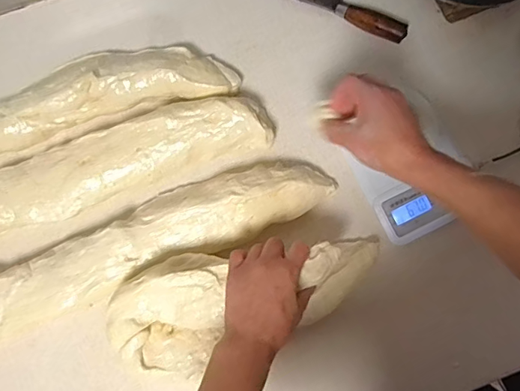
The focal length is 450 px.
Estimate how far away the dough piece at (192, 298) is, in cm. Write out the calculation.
Edges: (107, 310), (355, 286)
True span ~ 29.2 cm
Span in pixels = sqrt((355 - 107)**2 + (310 - 286)**2) = 249 px
Distance from the camera = focal length * true span / span in pixels = 450 * 29.2 / 249 = 52.8 cm
